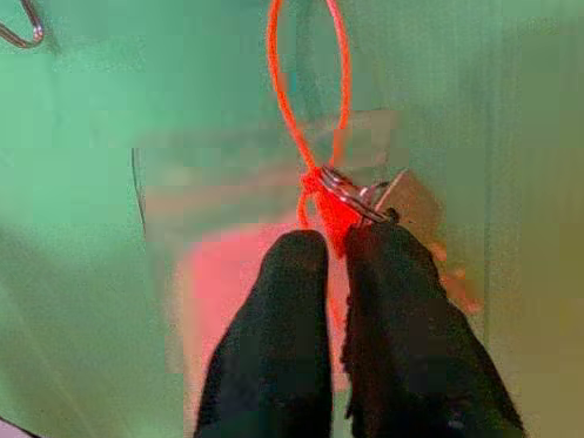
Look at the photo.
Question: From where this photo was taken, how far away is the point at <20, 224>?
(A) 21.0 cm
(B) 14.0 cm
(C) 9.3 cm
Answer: A

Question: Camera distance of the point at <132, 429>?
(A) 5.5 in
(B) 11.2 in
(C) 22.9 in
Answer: B

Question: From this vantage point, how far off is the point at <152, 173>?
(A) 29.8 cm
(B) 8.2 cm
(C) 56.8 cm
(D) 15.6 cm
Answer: D

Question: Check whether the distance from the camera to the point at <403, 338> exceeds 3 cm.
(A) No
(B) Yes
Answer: B

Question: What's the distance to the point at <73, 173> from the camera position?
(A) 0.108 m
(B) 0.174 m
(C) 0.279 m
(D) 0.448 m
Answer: B

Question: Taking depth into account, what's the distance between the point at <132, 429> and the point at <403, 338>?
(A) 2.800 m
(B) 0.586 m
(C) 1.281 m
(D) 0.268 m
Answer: D

